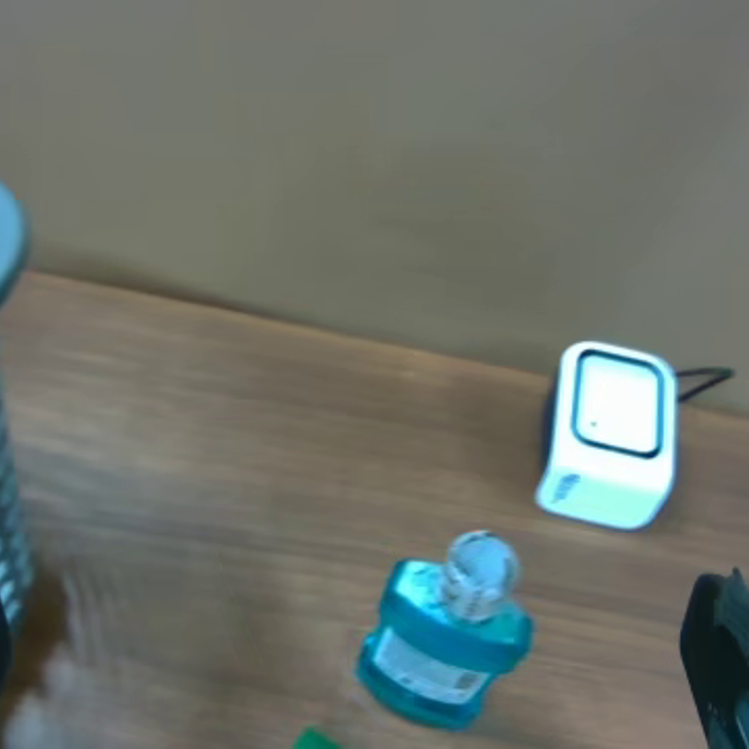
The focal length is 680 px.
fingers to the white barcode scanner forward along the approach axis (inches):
13.5
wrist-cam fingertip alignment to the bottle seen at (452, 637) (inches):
right by 2.0 / down by 7.2
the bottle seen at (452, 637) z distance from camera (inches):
12.7
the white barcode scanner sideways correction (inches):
right by 7.6
